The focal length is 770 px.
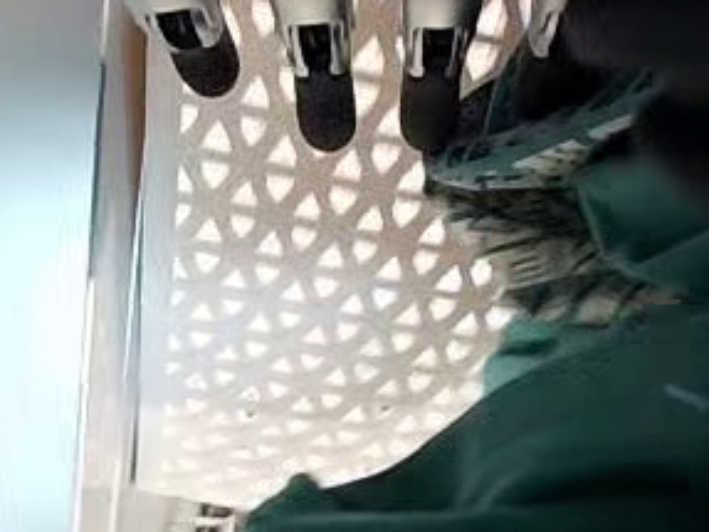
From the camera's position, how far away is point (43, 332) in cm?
23.0

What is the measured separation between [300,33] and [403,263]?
14.7 centimetres

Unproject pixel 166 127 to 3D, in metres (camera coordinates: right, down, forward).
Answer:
(-0.058, -0.043, 0.241)

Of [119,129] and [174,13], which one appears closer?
[174,13]

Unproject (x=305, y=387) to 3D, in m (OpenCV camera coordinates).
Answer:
(-0.020, 0.049, 0.316)

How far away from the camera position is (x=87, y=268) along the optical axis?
22.6cm

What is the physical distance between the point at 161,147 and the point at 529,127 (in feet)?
0.44

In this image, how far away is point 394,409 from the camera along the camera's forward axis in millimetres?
324

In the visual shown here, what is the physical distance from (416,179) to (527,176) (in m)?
0.10

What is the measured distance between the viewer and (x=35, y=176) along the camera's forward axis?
213 millimetres

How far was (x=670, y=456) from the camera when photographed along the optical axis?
0.11 m

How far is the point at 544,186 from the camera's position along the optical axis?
6.17 inches

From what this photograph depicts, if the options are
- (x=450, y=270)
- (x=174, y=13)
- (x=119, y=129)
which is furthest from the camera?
(x=450, y=270)

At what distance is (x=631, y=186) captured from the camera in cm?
13.2

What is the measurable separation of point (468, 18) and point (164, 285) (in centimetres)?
17.7

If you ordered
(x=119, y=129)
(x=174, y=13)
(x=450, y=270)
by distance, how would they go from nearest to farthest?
1. (x=174, y=13)
2. (x=119, y=129)
3. (x=450, y=270)

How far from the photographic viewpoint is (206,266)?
0.908 feet

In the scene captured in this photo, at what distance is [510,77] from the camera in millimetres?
165

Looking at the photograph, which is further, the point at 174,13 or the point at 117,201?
the point at 117,201

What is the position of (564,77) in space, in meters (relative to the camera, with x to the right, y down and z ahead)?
(0.043, -0.038, 0.152)

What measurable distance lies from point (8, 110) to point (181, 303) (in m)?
0.10

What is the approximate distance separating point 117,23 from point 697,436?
6.88 inches

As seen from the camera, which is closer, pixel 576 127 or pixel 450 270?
pixel 576 127
